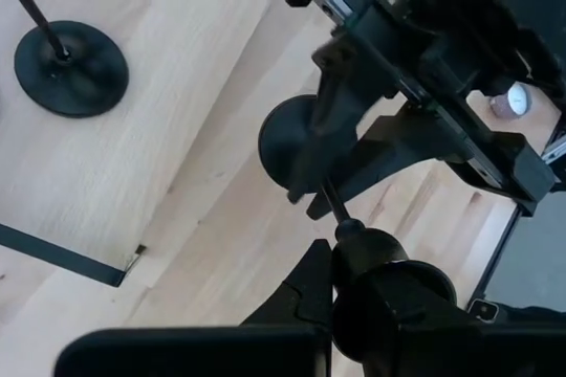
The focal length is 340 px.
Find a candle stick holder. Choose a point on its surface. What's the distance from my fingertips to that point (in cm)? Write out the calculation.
Where the fingertips would meet: pixel (333, 251), depth ~ 11.0 cm
Candle stick holder: pixel (72, 73), depth ~ 22.7 cm
Ahead = object depth - fingertip depth = 22.7 - 11.0 = 11.7 cm
Right of the fingertips ~ -16.5 cm
Down from the fingertips ~ -9.9 cm
Total distance = sqrt(ahead**2 + right**2 + down**2) = sqrt(11.7**2 + (-16.5)**2 + (-9.9)**2) = 22.5 cm
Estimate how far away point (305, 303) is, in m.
0.065
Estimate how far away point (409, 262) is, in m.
0.084
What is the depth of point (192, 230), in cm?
40.5
